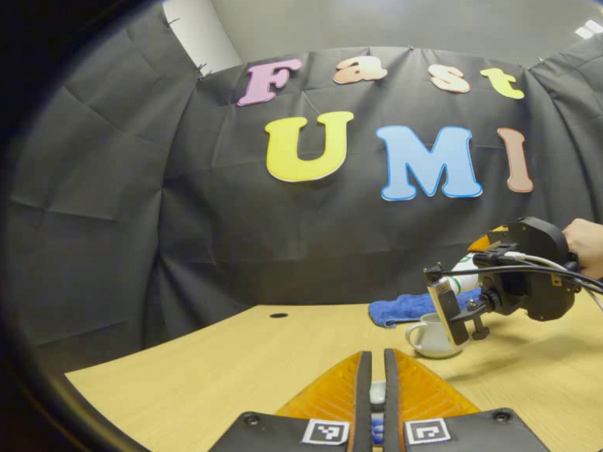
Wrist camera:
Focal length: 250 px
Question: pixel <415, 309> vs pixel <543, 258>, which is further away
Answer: pixel <415, 309>

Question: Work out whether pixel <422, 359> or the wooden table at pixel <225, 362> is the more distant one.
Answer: The wooden table at pixel <225, 362> is the farther one.

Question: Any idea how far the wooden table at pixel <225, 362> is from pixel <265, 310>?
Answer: Looks like 436 millimetres.

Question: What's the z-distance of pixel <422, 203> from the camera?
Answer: Roughly 755 millimetres.

